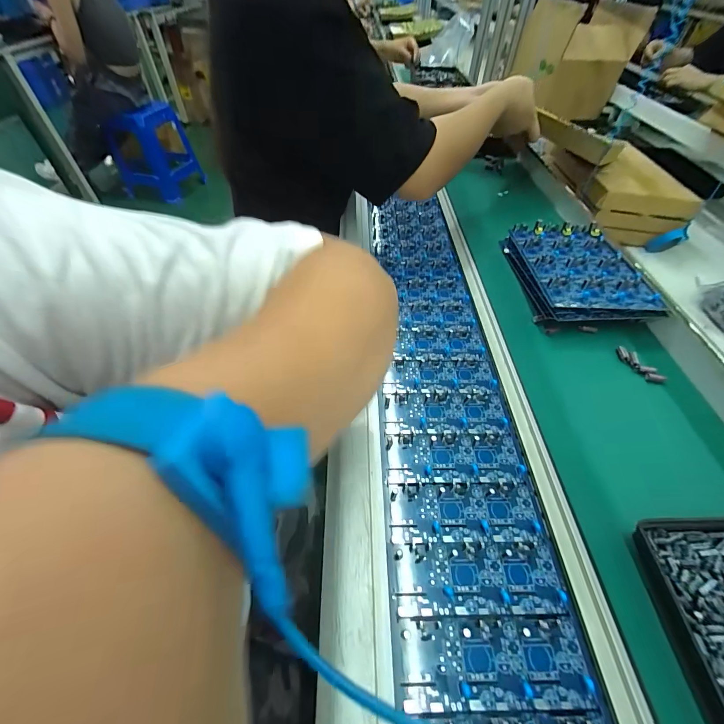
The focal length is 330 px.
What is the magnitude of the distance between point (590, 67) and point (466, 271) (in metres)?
1.01

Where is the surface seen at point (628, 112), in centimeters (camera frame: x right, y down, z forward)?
(84.0, -78.7, 104.6)

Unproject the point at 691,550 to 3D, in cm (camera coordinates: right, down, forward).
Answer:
(24.7, 14.1, 24.9)

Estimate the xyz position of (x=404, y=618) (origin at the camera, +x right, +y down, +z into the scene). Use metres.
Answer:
(0.031, 0.190, 0.246)

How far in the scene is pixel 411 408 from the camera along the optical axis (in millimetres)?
360

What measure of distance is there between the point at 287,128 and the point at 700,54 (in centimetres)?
150.2

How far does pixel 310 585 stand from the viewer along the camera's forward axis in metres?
0.36

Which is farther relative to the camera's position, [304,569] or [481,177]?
[481,177]

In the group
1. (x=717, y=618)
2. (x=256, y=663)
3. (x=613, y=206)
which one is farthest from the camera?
(x=613, y=206)

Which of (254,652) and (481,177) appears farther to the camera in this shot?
(481,177)

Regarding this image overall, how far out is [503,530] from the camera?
0.28 m

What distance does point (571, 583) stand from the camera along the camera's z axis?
269 mm

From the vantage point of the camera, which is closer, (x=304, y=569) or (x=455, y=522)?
(x=455, y=522)

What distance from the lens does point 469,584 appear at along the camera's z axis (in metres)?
0.26

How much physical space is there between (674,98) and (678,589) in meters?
1.48

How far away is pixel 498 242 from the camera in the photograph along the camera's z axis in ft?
1.80

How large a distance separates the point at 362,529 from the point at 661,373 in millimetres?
363

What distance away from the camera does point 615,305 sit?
39.2cm

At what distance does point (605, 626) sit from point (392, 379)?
0.27 metres

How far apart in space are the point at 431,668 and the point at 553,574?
0.387 feet

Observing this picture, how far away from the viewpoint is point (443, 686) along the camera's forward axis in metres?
0.22

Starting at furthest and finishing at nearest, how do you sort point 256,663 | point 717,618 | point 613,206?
point 613,206 > point 256,663 > point 717,618

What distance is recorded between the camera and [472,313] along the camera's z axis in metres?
0.45
